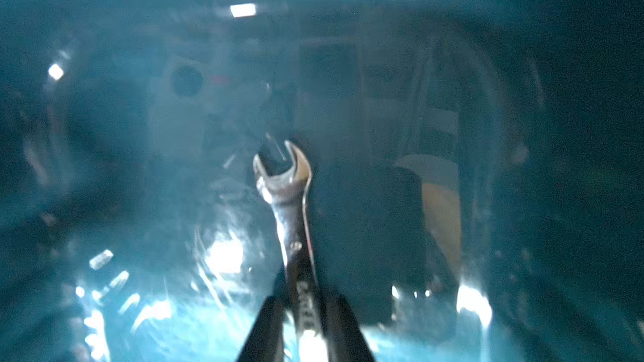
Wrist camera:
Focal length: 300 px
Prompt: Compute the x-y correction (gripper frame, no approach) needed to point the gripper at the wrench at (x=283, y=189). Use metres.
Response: left 0.005; up 0.039

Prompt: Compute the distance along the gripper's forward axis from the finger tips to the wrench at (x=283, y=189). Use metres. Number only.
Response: 0.007

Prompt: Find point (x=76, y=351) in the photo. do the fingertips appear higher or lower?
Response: higher

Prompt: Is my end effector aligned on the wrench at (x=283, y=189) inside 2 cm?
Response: no

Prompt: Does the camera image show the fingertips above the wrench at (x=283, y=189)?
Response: no

